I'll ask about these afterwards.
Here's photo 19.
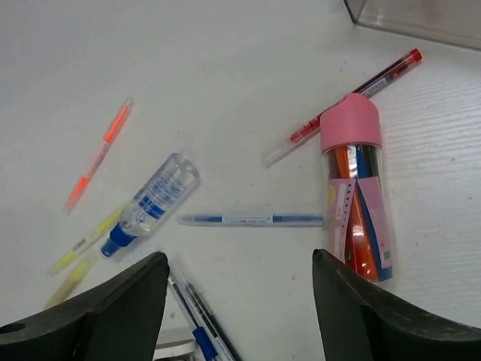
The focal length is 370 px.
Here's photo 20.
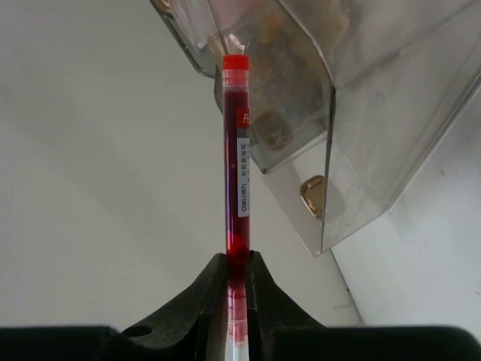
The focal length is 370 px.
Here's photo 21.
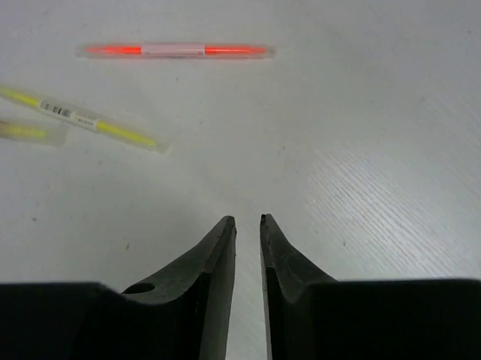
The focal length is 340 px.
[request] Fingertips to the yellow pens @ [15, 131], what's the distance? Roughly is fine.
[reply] about 216 millimetres
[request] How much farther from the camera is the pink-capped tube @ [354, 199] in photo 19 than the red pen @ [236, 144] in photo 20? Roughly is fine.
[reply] 121 millimetres
